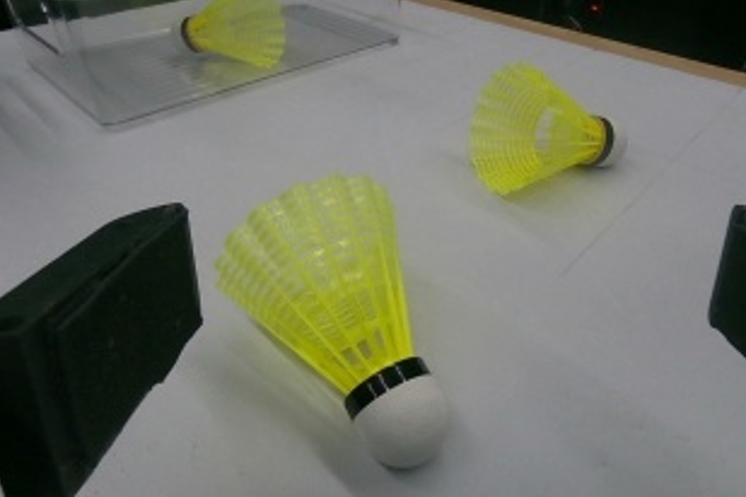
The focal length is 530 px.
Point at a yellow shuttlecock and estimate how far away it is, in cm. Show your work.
Pixel: (310, 261)
Edge pixels: (269, 203), (443, 394)
Apparent size = √((443 − 269)² + (394 − 203)²) = 258 px
Physical size ≈ 7.4 cm
Depth = focal length × physical size ÷ apparent size = 530 × 7.4 ÷ 258 = 15.2 cm
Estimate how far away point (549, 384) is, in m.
0.175
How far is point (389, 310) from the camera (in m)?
0.155
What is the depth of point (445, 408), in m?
0.146
